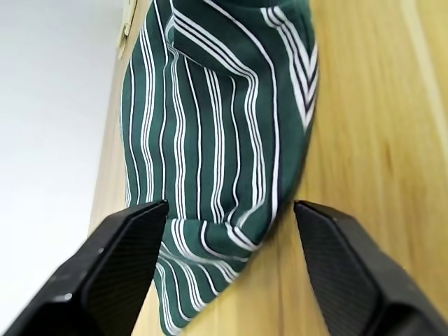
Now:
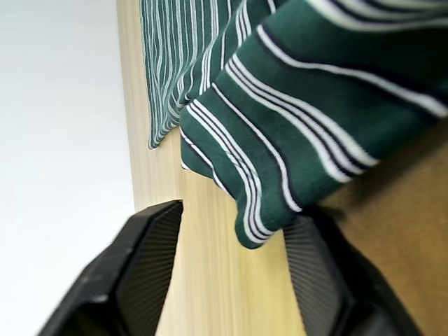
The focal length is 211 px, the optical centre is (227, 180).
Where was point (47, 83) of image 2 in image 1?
[24, 148]
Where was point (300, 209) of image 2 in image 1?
moved
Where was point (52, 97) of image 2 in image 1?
[25, 161]
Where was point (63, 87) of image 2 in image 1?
[39, 153]
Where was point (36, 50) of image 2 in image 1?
[22, 118]
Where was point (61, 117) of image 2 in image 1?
[28, 180]
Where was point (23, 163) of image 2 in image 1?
out of view
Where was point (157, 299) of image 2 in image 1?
on the gripper
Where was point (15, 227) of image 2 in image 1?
out of view
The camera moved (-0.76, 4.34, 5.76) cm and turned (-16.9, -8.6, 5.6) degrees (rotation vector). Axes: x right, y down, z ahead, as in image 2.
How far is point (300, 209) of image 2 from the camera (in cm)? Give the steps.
In image 1: it moved, so can't triangulate
Estimated depth ≈ 8.2 cm
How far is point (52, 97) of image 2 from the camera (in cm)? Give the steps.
In image 1: (25, 161)
Lens distortion: small
Without the rotation = (25, 161) rotated by (16.9, 8.6, -5.6) degrees = (66, 119)
Shift in y = 119 − 97 = 22 px
Pixels from centre = 119 − 180 = -61 px
Depth = (focal length × move down − pixels from centre × move ahead) ÷ shift = (211 × 4.34 − (-61) × 5.76) ÷ 22 = (915.74 − (-351.36)) ÷ 22 = 1267.1 ÷ 22 = 57.6 cm
